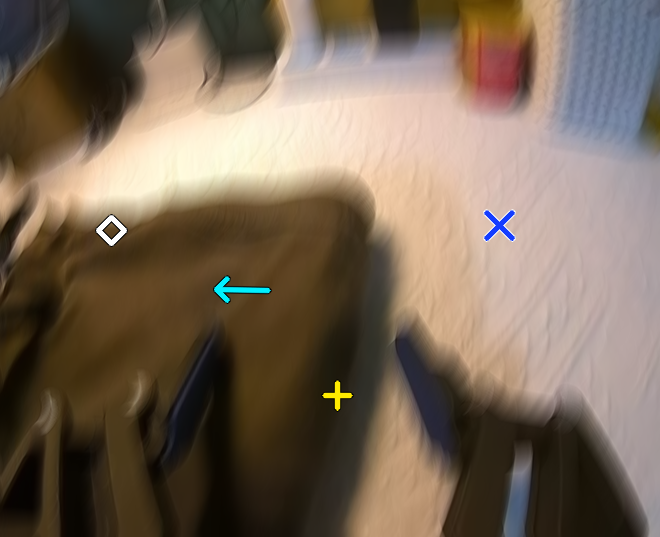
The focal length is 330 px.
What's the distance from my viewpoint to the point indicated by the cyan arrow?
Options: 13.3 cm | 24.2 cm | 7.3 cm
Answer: 13.3 cm
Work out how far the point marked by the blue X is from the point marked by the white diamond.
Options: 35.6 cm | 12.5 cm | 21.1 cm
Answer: 21.1 cm
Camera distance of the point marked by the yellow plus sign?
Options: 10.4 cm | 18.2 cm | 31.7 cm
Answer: 10.4 cm
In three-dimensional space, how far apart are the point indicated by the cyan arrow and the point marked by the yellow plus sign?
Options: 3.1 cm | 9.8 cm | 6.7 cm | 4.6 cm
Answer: 6.7 cm
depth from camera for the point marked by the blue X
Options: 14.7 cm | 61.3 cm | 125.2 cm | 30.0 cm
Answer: 14.7 cm
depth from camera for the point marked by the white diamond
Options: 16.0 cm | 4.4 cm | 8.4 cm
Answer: 16.0 cm
